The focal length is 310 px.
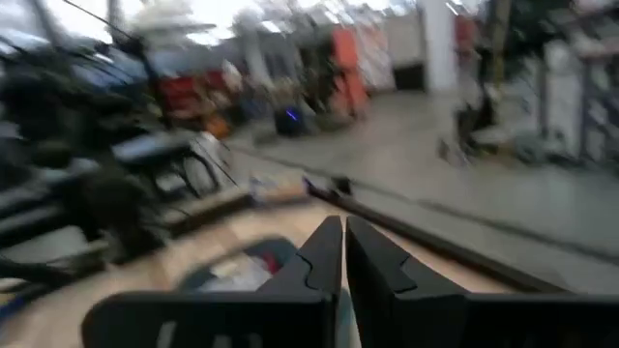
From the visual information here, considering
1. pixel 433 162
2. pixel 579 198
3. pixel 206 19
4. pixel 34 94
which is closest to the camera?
pixel 34 94

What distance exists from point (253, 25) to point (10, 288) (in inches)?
203.06

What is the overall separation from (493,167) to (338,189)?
2682mm

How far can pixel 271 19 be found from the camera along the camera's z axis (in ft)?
16.599

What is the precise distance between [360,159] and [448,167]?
1128 mm

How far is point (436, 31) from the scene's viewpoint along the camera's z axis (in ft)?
17.929

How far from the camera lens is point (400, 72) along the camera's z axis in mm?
6059

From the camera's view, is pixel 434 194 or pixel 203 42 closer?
pixel 434 194

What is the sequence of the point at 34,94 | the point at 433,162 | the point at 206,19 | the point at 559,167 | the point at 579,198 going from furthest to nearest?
the point at 206,19 > the point at 433,162 > the point at 559,167 > the point at 579,198 > the point at 34,94

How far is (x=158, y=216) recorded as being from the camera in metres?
0.698

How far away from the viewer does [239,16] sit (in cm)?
488.2

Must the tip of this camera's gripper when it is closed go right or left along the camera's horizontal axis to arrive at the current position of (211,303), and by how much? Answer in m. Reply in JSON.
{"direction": "left", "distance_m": 0.022}

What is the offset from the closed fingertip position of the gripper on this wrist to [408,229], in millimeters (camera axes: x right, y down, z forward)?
(136, 65, 388)

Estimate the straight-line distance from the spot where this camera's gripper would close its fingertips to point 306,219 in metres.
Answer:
0.544

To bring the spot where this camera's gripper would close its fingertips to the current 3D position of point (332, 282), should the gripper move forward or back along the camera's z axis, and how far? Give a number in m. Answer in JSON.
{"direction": "back", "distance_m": 0.045}

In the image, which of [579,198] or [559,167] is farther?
[559,167]

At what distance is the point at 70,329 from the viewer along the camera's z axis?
0.474 metres

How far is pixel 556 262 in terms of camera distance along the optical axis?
1.626 m

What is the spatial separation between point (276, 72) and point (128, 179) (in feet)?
16.384

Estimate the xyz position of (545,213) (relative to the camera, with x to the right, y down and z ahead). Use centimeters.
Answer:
(149.5, 24.1, 204.5)

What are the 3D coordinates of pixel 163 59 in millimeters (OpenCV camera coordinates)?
(-2213, -1706, 4597)

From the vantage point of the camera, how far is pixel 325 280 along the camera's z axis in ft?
0.211

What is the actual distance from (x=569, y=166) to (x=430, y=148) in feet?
4.488

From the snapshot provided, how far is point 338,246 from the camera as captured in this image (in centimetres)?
8.1

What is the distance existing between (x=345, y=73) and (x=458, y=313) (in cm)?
575.9

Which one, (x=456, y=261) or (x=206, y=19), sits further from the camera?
(x=206, y=19)

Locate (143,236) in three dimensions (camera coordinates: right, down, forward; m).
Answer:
(-0.352, 0.124, 0.646)
